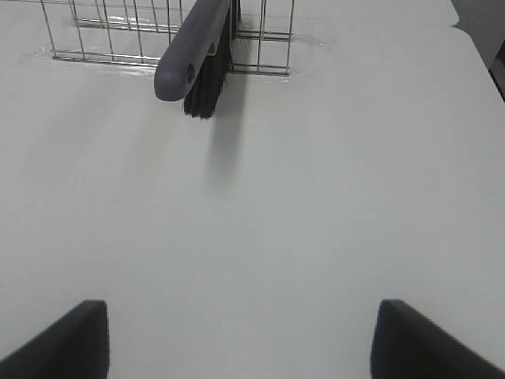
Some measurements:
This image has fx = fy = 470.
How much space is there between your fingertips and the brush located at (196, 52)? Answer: 31.7cm
